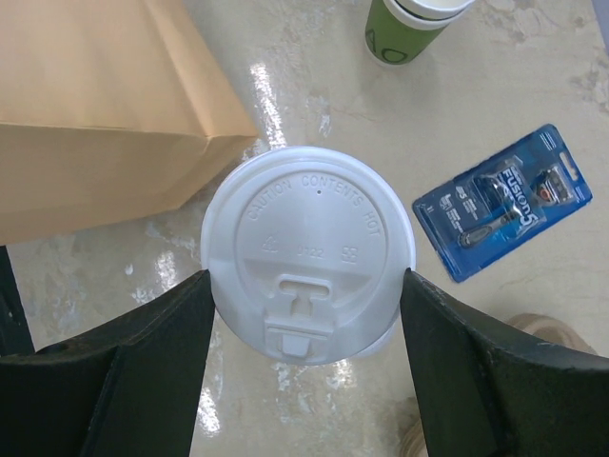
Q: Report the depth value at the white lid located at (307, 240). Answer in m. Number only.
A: 0.142
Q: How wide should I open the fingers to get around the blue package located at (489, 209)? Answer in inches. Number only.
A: 3.9
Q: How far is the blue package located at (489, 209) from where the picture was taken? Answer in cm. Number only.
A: 41.5
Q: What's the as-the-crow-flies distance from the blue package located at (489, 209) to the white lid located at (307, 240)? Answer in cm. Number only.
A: 33.9
